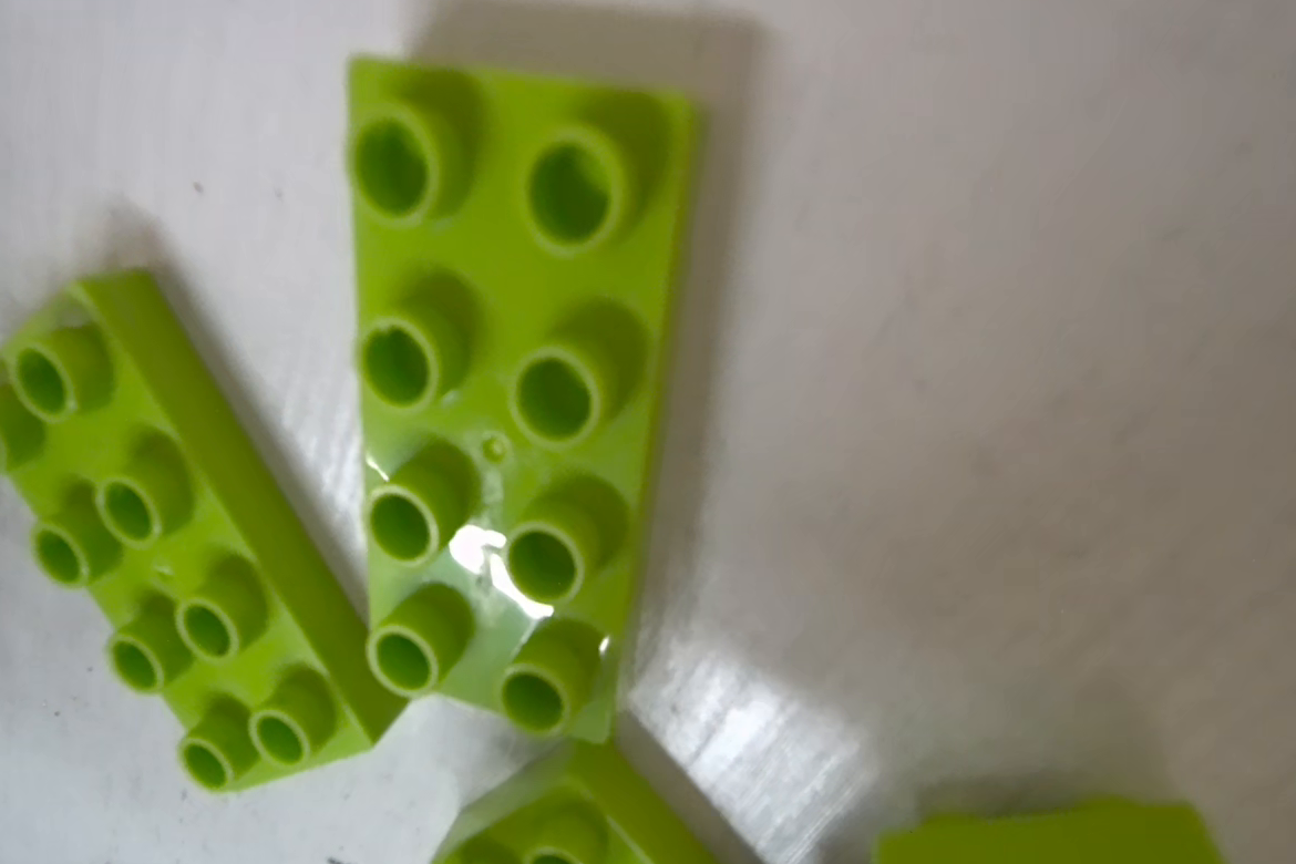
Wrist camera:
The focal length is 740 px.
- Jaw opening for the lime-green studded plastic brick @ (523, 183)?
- 1.2 inches
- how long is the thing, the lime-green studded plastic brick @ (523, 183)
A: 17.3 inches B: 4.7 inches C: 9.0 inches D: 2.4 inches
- D
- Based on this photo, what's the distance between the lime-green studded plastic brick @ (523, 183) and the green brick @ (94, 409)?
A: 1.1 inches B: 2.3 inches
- B
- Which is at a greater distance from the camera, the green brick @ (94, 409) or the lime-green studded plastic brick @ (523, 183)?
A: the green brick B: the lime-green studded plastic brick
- A
